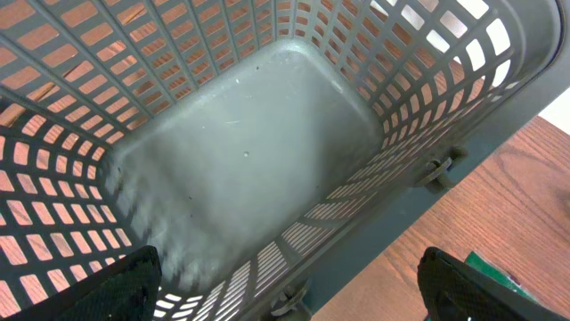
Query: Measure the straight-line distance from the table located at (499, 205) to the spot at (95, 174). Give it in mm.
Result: 563 millimeters
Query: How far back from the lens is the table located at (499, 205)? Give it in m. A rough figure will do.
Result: 0.42 meters
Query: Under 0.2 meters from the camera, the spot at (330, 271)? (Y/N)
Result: Y
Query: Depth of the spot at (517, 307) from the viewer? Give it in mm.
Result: 57 millimeters
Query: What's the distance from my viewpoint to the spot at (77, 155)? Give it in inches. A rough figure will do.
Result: 13 inches
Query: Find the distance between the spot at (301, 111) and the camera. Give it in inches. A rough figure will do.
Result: 16 inches
